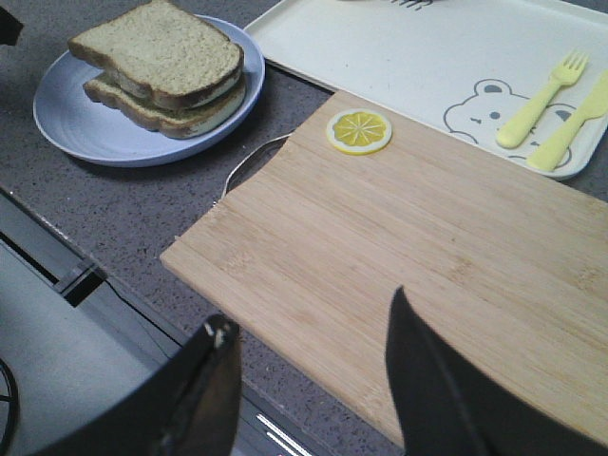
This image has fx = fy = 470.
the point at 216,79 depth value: 0.427 meters.
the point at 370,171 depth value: 0.393 meters.
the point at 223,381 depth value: 0.098 meters.
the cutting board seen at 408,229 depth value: 0.355 meters.
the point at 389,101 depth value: 0.465 meters.
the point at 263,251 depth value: 0.351 meters.
